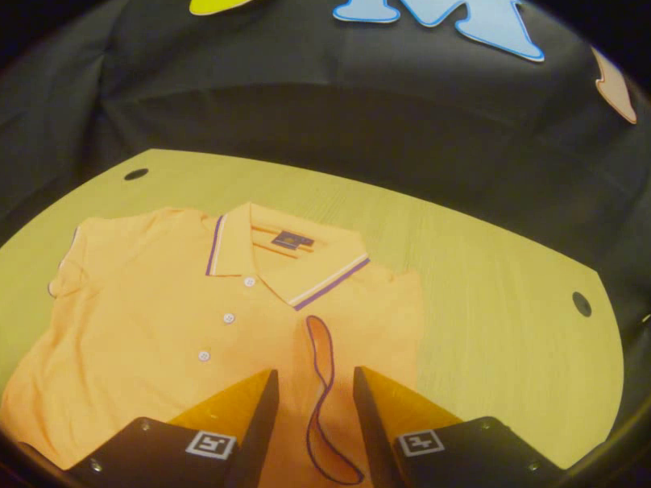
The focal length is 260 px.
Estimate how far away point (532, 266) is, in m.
0.285
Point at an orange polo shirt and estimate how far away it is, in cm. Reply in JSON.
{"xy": [205, 298], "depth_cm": 21.2}
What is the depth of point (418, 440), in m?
0.063
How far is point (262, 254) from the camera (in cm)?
25.5
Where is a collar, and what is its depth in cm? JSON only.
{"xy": [304, 278], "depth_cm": 24.0}
